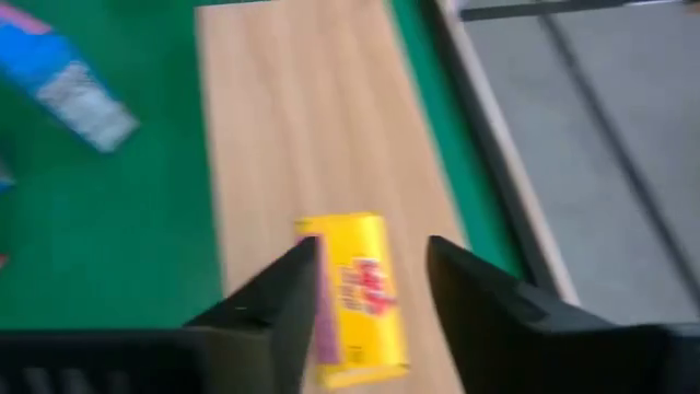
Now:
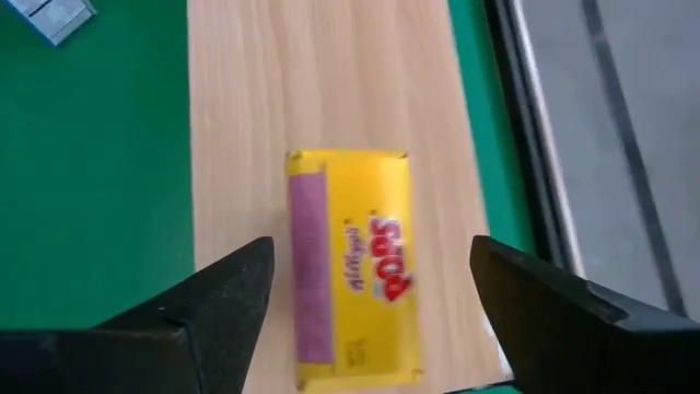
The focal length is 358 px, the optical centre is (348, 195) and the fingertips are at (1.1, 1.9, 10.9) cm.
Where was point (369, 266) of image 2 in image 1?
[359, 293]
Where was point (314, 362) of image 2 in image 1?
[328, 364]
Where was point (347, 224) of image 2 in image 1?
[341, 265]
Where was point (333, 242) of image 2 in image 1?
[332, 277]
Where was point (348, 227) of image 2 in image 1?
[342, 266]
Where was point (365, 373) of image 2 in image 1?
[364, 368]
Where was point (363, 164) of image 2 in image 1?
[350, 223]
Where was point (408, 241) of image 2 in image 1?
[387, 273]
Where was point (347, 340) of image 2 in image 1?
[349, 346]
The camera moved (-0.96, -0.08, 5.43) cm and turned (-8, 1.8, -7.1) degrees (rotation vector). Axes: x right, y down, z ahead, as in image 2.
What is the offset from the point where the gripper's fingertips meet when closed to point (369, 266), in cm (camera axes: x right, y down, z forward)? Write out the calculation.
In image 1: (359, 293)
Lens distortion: small
Without the rotation = (359, 293) rotated by (8, -1.8, 7.1) degrees = (339, 241)
Parallax in x = 339 - 369 = -30 px
Pixels from centre = 339 - 348 = -9 px
Depth = (focal length * move right - pixels from centre * move ahead) / parallax = (358 * (-0.96) - (-9) * 5.43) / (-30) = (-343.68 - (-48.87)) / (-30) = -294.81 / (-30) = 9.8 cm
Right of the camera = (x - centre x) * depth / focal length = (369 - 348) * 9.8 / 358 = 0.6 cm
Down from the camera = (y - centre y) * depth / focal length = (266 - 195) * 9.8 / 358 = 1.9 cm
Offset = (right, down, depth) - fingertips = (0.6, 1.9, 9.8) - (1.1, 1.9, 10.9) = (-0.5, 0.0, -1.1) cm
If I closed now, would that point be between the fingertips? yes
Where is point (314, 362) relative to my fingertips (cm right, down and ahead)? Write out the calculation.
In image 1: (328, 364)
Lens distortion: small
Without the rotation = (328, 364) rotated by (8, -1.8, 7.1) degrees = (301, 303)
Parallax in y = 303 - 362 = -59 px
Pixels from centre = 303 - 195 = 108 px
Depth = (focal length * move down - pixels from centre * move ahead) / parallax = (358 * (-0.08) - 108 * 5.43) / (-59) = (-28.64 - 586.44) / (-59) = -615.08 / (-59) = 10.4 cm
Right of the camera = (x - centre x) * depth / focal length = (314 - 348) * 10.4 / 358 = -1.0 cm
Down from the camera = (y - centre y) * depth / focal length = (362 - 195) * 10.4 / 358 = 4.9 cm
Offset = (right, down, depth) - fingertips = (-1.0, 4.9, 10.4) - (1.1, 1.9, 10.9) = (-2.1, 3.0, -0.5) cm
If I closed now, would that point be between the fingertips? no
